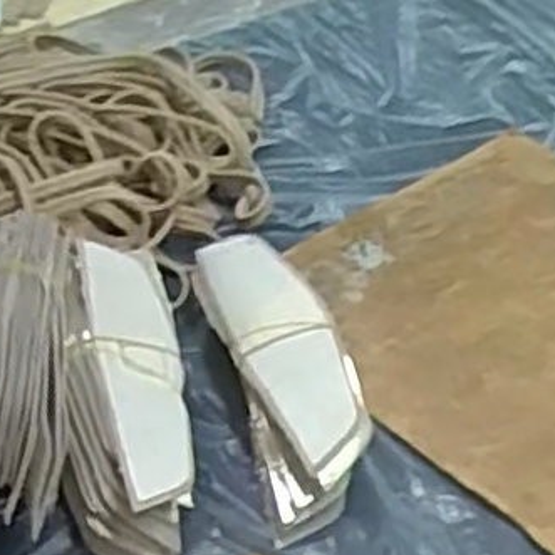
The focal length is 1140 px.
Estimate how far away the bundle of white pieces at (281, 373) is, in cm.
64.1
